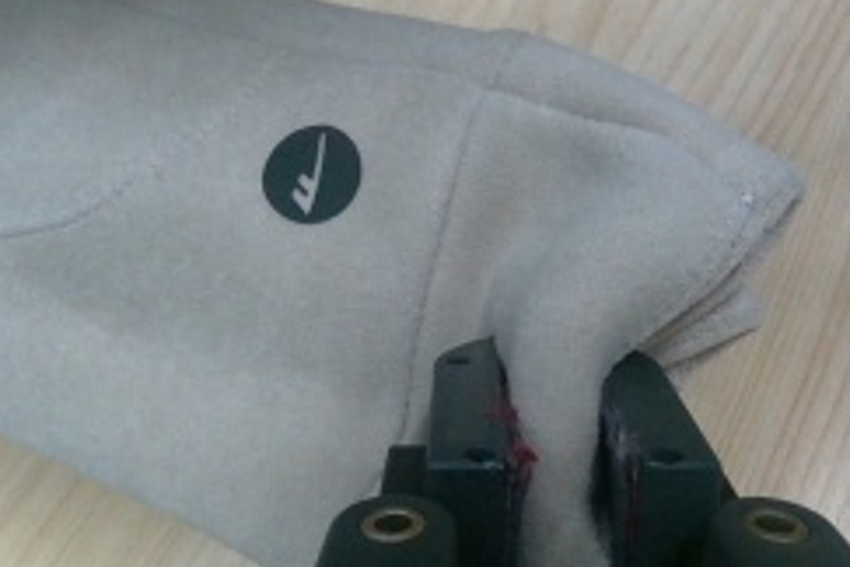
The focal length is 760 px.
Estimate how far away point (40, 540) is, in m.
0.204
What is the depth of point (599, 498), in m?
0.091
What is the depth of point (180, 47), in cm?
13.9
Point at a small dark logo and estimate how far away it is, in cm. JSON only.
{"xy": [313, 173], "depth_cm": 13.2}
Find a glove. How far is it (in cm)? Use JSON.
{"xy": [204, 190], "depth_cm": 13.6}
